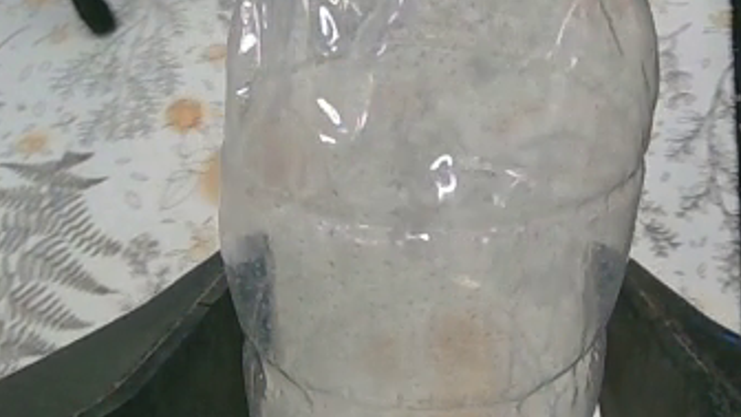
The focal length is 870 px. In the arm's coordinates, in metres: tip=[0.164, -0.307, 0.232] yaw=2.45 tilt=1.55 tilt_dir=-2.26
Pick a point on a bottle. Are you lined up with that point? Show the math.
Bottle: pixel (444, 58)
Spot straight below the gripper: (431, 264)
Gap right in the image: about 0.007 m
Gap up in the image: about -0.011 m, ignoring height (the point only appears above the landing spot because of the viewpoint)
Image right, in the arm's axes = (cos(yaw), sin(yaw)) = (cos(2.45), sin(2.45)) = (-0.770, 0.638)
Image up, in the arm's axes = (-sin(yaw), cos(yaw)) = (-0.638, -0.770)
Move = gap right * image right + gap up * image up = 0.007 * (-0.770, 0.638) + (-0.011) * (-0.638, -0.770) = (0.002, 0.013) m
New position = tip + move = (0.164, -0.307) + (0.002, 0.013) = (0.166, -0.294) m
Length of the move = sqrt(0.002^2 + 0.013^2) = 0.013 m
Lined up (within 0.02 m)? 0.013 < 0.02, so yes
